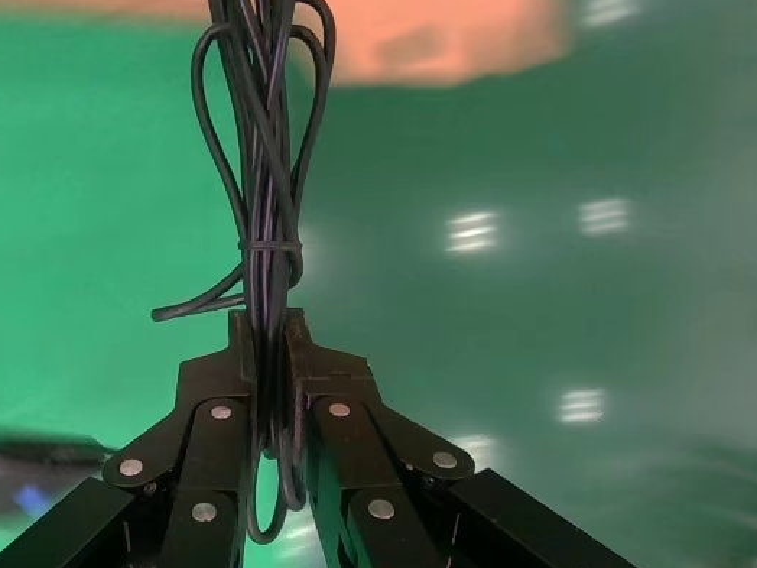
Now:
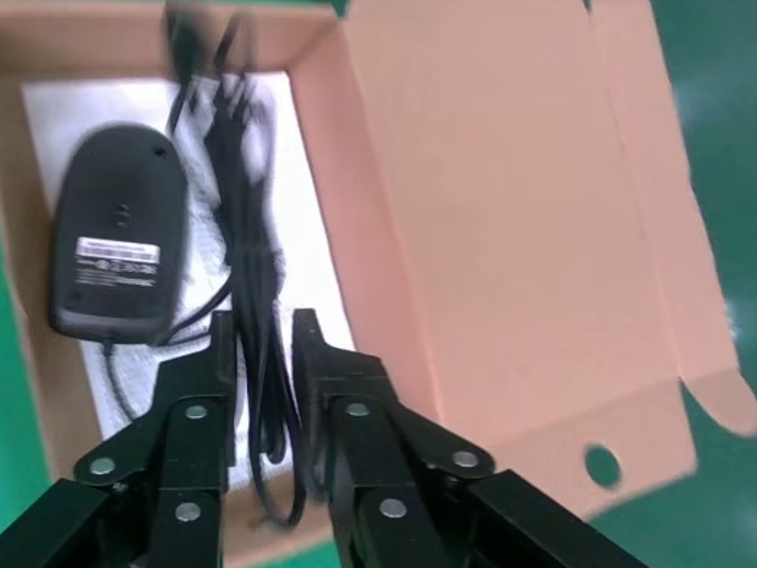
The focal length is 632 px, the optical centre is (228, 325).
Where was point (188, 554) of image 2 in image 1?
on the gripper
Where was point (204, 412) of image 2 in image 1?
on the gripper
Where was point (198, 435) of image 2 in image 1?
on the gripper
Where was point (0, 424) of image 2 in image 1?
out of view
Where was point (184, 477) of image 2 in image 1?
on the gripper
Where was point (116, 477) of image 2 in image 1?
on the gripper
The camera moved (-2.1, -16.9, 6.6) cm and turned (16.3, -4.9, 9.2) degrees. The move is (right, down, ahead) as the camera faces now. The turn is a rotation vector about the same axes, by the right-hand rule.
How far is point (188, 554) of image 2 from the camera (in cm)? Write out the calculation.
Same point in image 1: it moves with the camera, so can't triangulate
Depth by eye ~ 8.1 cm
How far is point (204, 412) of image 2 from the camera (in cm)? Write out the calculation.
Same point in image 1: it moves with the camera, so can't triangulate
Depth by eye ~ 11.2 cm
